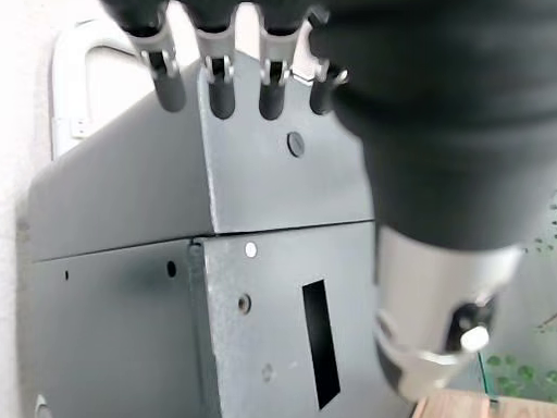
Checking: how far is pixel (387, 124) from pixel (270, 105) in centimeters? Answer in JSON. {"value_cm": 11.6}
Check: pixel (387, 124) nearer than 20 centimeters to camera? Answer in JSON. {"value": true}
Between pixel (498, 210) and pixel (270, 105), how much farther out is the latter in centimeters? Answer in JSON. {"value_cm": 10.8}
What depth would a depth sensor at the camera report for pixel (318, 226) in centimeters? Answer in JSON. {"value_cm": 31.1}
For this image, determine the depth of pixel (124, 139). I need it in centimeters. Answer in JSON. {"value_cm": 29.4}
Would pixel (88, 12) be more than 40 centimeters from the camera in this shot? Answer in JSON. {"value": true}
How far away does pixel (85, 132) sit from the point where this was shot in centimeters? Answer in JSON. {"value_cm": 56.3}
